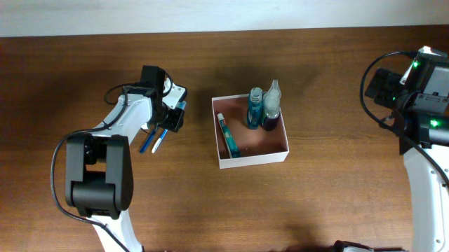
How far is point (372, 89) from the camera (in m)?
0.68
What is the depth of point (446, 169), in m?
0.45
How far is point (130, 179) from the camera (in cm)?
54.0
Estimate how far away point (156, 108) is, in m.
0.72
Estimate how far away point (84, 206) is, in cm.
51.1
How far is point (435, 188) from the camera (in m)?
0.44
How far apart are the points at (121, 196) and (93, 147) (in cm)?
9.8
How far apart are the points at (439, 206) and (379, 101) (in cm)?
28.2
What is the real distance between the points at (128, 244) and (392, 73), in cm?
62.2
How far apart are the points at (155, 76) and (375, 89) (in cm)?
49.1
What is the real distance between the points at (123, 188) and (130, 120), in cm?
13.3
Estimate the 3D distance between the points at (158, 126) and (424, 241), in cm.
64.4
